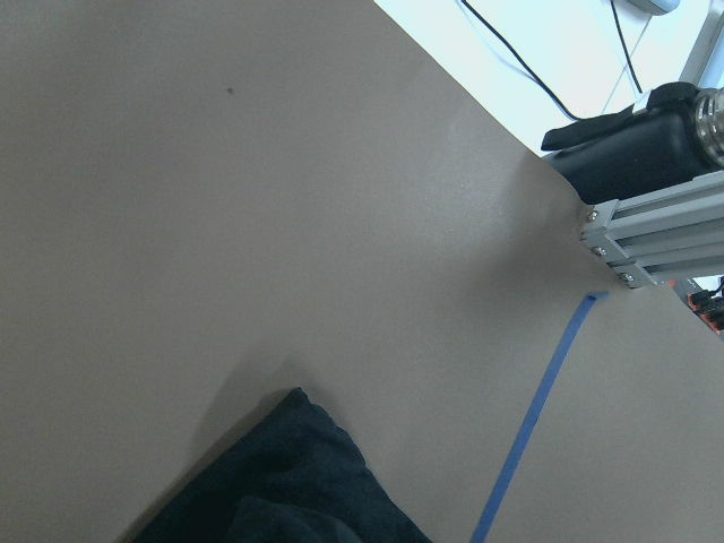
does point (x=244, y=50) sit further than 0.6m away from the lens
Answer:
No.
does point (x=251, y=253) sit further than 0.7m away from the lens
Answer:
No.
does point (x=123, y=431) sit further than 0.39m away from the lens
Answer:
No.
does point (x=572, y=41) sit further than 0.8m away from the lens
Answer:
No.
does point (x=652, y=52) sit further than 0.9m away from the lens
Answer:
No.
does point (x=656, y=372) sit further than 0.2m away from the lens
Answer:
Yes.
